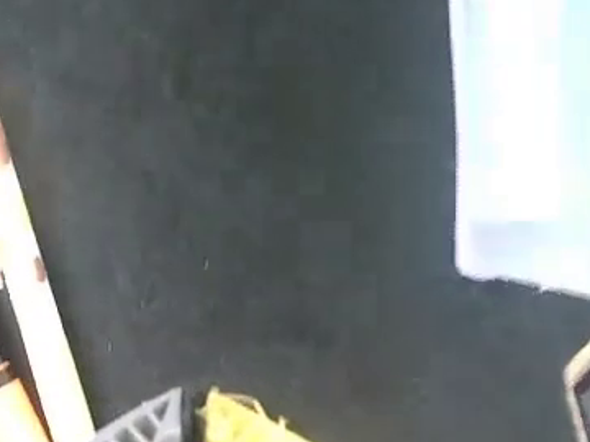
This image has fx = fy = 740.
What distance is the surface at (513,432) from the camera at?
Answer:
21.8 cm
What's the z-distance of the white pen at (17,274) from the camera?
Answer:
20.0 cm
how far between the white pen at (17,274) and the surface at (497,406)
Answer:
14.1 cm
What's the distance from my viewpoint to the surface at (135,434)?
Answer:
11.8 cm
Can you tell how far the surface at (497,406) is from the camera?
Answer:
21.8 cm
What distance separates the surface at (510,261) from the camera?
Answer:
21.4 cm
